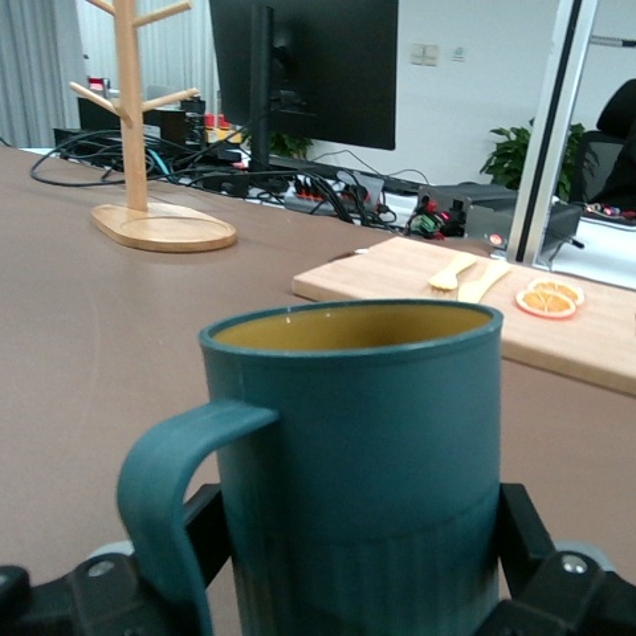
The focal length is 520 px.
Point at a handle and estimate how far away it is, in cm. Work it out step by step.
Pixel: (162, 463)
Edges: (155, 588), (213, 402)
Span in the image = √((213 − 155)² + (588 − 402)²) = 195 px
True span ≈ 3.5 cm
Depth = focal length × true span ÷ span in the image = 520 × 3.5 ÷ 195 = 9.3 cm
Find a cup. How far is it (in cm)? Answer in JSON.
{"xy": [351, 416], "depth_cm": 10.3}
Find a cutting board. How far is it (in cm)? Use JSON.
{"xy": [610, 345], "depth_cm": 42.7}
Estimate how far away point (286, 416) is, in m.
0.104
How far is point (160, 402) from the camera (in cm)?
29.7
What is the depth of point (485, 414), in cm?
12.1
